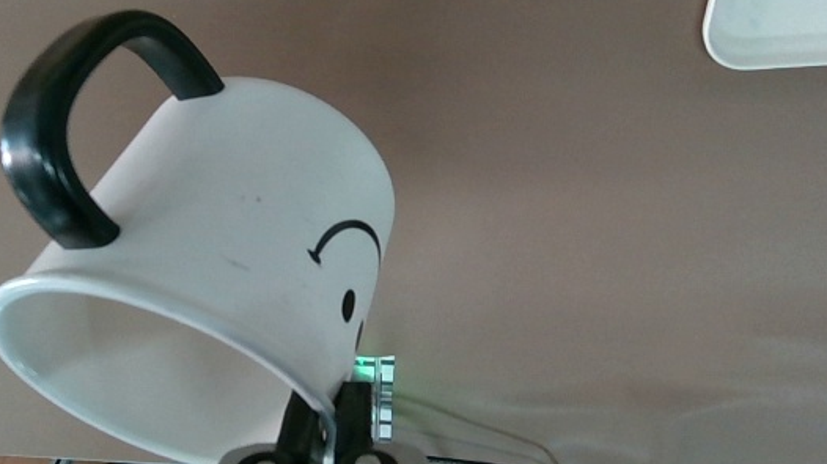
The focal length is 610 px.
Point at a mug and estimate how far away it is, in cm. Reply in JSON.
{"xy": [197, 290], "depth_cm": 12.5}
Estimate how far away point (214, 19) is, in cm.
40.1
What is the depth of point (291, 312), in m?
0.136
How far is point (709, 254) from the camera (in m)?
0.507
